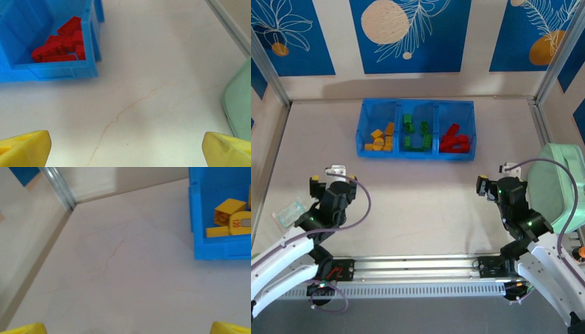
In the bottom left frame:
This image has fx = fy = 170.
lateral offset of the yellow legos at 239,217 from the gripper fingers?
right: 179 millimeters
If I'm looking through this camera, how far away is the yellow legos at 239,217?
about 273 millimeters
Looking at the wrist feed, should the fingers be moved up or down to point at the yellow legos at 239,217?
up
